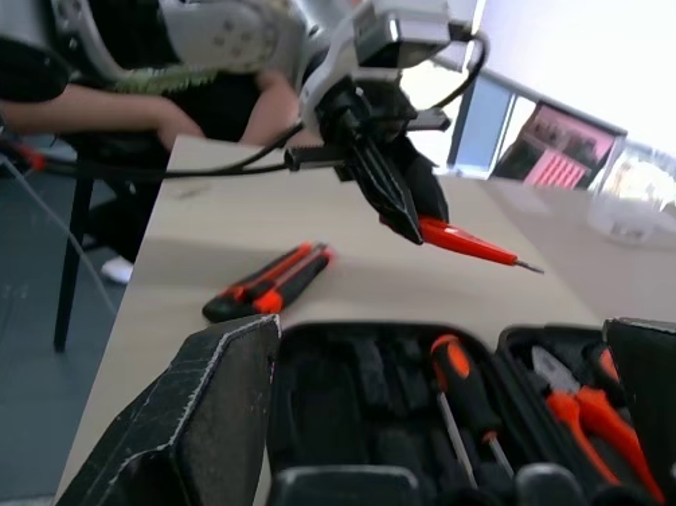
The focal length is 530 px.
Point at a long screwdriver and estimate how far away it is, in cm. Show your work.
Pixel: (461, 383)
Edge pixels: (456, 415), (488, 401)
Apparent size = √((488 − 456)² + (415 − 401)²) = 35 px
Physical size ≈ 2.0 cm
Depth = focal length × physical size / apparent size = 530 × 2.0 / 35 = 30.3 cm
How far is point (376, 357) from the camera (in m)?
0.321
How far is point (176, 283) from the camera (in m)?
0.377
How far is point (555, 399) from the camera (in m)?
0.319
